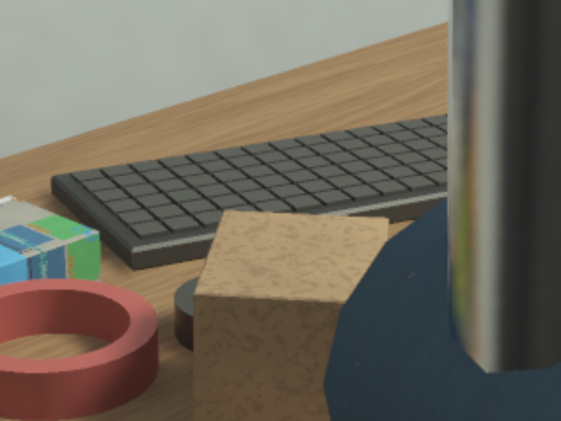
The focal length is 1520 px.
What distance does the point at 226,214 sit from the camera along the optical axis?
26.97 inches

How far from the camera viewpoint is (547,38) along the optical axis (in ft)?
0.871

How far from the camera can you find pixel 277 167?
36.26 inches

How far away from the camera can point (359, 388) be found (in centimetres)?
33.1

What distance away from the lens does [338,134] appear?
0.983 meters

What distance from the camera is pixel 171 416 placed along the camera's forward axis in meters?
0.666
